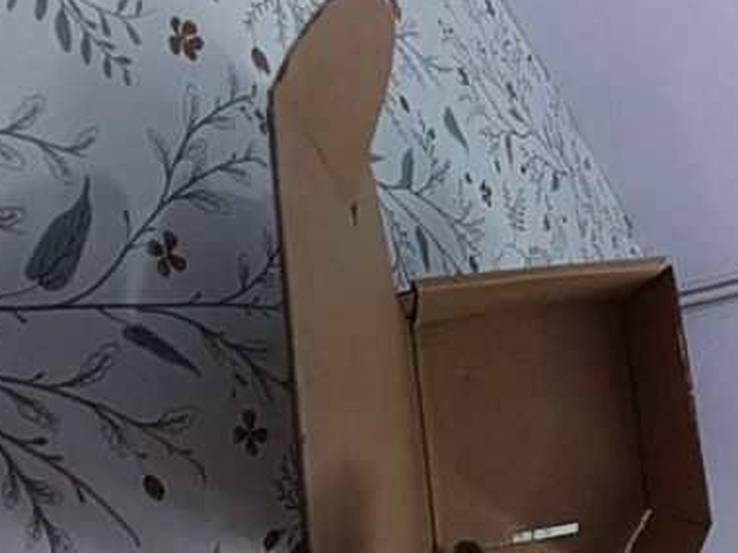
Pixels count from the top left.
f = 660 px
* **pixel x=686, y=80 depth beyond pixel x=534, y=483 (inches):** 11.5
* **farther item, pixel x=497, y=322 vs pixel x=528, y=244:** pixel x=528, y=244
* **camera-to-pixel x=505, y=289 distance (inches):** 9.8
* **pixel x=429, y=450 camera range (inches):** 11.1
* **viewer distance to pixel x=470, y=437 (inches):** 11.3
